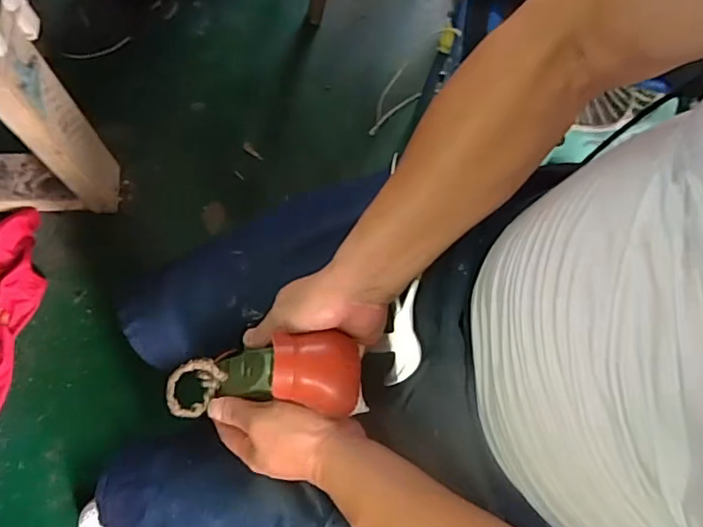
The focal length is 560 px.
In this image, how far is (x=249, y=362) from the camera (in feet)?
1.462

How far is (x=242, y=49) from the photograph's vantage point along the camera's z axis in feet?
3.980

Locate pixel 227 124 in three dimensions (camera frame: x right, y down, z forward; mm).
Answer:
(-260, -289, 1161)

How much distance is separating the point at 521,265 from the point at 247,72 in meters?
0.983

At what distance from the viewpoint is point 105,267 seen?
1.050m

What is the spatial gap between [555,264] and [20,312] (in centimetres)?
98.3

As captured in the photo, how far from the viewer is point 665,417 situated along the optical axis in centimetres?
27.9

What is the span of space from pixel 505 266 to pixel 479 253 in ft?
0.216

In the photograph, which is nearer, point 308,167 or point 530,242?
point 530,242

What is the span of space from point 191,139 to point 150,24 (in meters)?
0.284

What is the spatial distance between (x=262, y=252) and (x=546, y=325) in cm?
27.0

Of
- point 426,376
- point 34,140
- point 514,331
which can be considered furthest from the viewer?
point 34,140

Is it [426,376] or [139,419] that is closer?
[426,376]

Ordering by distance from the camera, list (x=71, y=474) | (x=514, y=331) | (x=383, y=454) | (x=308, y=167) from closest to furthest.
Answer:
(x=514, y=331), (x=383, y=454), (x=71, y=474), (x=308, y=167)

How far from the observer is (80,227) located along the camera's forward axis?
1.035 meters

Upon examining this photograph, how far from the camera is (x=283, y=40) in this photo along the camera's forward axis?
123.1 cm

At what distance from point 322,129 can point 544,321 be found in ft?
2.965

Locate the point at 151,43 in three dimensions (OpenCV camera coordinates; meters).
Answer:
(-0.426, -0.467, 1.173)

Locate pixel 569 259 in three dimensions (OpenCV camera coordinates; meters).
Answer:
(0.124, -0.002, 0.338)

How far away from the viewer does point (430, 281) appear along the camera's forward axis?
1.581ft

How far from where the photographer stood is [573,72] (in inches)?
15.09

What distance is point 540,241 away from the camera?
36.6 centimetres

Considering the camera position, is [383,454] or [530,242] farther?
[383,454]
